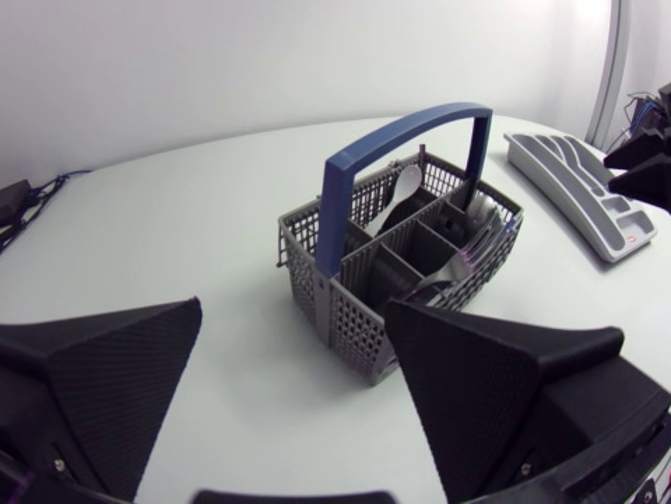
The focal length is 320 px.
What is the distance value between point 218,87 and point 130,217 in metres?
0.338

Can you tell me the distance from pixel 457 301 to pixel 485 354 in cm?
24.6

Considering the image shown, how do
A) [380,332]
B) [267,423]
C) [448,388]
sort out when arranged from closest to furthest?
[448,388] → [380,332] → [267,423]

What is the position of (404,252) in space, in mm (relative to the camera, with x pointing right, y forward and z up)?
(69, 310, -1)

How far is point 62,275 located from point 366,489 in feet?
1.665

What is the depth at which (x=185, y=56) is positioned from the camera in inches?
19.89

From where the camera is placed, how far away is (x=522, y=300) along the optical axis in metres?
0.360

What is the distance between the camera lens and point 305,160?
1.911 ft

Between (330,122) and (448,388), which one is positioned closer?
(448,388)

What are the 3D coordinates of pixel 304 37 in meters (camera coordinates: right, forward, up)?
(-0.053, 0.560, 0.454)

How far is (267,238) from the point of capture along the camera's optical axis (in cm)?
43.3

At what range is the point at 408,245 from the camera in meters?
0.309

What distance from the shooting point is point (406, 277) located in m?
0.260

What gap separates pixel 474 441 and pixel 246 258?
376mm

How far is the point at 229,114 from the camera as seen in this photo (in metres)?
0.632

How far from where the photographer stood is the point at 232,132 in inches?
26.16

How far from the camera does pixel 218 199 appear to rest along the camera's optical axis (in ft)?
1.627

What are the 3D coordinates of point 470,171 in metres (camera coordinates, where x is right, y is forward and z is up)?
(0.156, 0.331, 0.088)

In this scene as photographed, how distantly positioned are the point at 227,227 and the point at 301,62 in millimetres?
416

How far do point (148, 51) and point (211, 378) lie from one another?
0.619 metres

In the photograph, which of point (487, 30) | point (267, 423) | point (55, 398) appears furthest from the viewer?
point (487, 30)

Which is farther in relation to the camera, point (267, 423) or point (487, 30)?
point (487, 30)

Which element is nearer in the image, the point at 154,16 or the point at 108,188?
the point at 154,16
